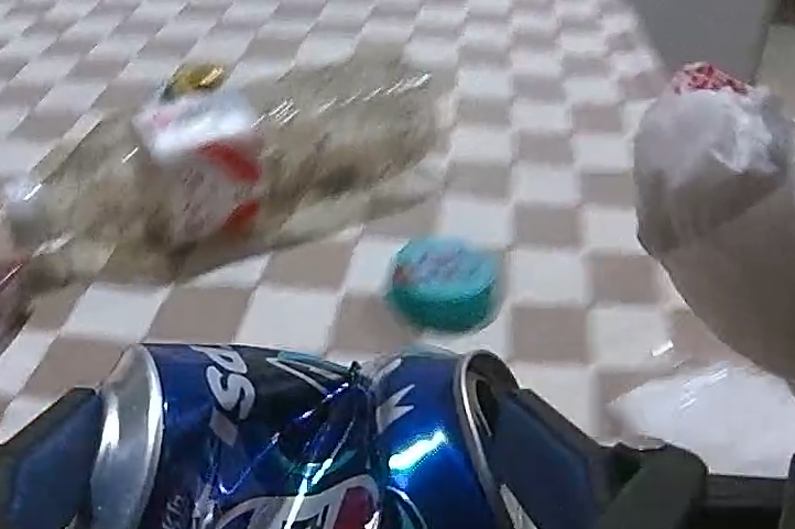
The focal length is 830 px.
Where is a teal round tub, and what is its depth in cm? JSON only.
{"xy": [445, 286], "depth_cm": 36.3}
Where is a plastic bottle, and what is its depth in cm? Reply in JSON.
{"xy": [360, 116], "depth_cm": 42.3}
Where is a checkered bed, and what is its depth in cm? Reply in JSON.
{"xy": [415, 6], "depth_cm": 68.4}
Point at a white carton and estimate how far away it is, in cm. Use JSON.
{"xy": [200, 171], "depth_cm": 38.6}
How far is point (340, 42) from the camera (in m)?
0.622
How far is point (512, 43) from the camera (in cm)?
62.6
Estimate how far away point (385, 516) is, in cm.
12.2
